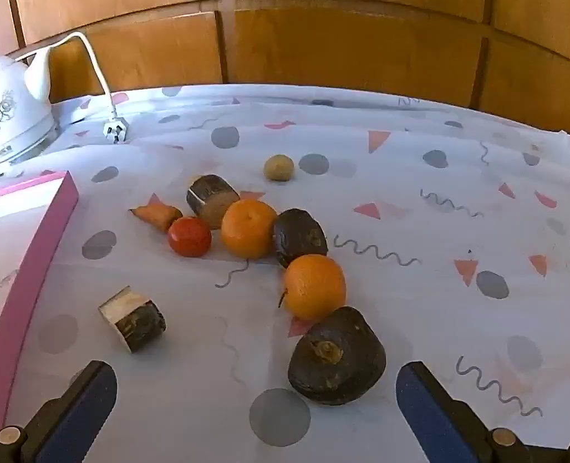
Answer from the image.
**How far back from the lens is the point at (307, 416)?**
approximately 15.0 cm

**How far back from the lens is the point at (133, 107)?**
approximately 45.5 cm

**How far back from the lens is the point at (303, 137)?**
approximately 34.7 cm

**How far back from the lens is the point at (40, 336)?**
approximately 17.0 cm

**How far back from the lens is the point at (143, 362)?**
approximately 16.7 cm

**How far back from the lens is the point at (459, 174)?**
approximately 33.4 cm

